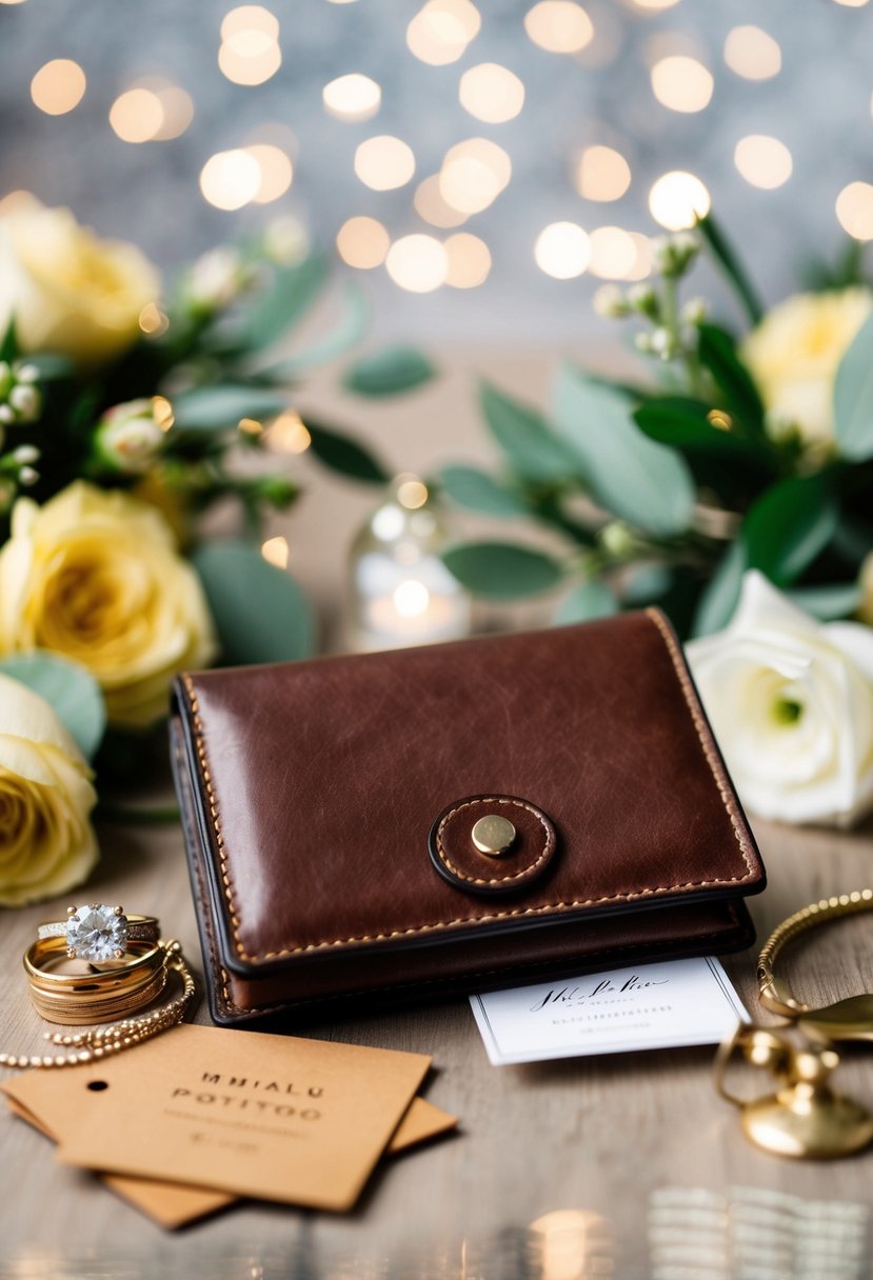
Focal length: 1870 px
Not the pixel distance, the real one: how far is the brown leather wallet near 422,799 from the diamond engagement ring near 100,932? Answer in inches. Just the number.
2.5

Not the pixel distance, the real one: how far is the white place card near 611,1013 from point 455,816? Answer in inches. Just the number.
1.7

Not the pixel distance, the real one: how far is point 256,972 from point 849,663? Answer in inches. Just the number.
5.6

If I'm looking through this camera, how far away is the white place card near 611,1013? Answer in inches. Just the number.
12.9

